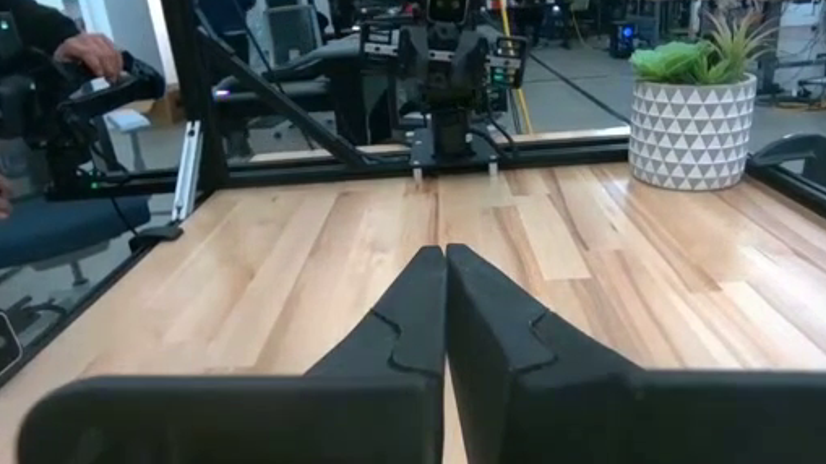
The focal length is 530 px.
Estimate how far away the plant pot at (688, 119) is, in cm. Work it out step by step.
Actual span: about 12.0 cm
Edges: (692, 86), (692, 189)
Apparent span = 189 - 86 = 103 px
Depth = focal length * actual span / apparent span = 530 * 12.0 / 103 = 61.7 cm
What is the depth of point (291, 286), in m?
0.499
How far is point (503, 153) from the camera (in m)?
0.754
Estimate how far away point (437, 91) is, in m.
0.711
